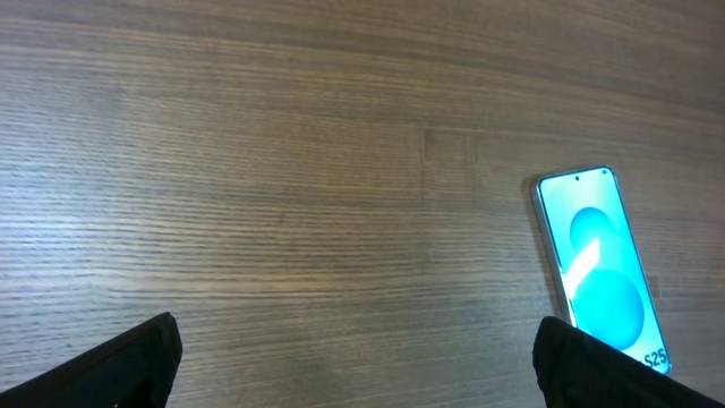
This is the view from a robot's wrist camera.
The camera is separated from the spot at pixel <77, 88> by 173 millimetres.
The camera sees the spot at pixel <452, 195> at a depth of 226 millimetres.
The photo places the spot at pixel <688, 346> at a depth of 265 millimetres.
